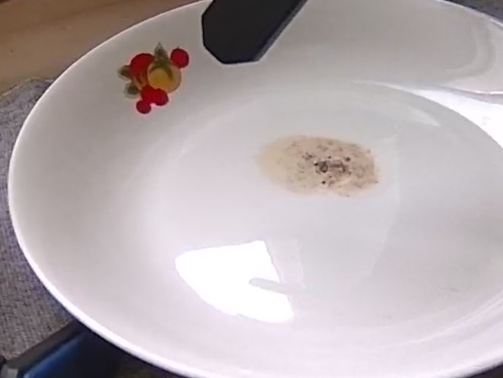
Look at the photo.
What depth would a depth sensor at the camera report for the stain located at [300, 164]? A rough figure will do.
About 0.20 m
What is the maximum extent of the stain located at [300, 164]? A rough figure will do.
About 0.04 m
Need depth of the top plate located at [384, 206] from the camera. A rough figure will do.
About 0.18 m
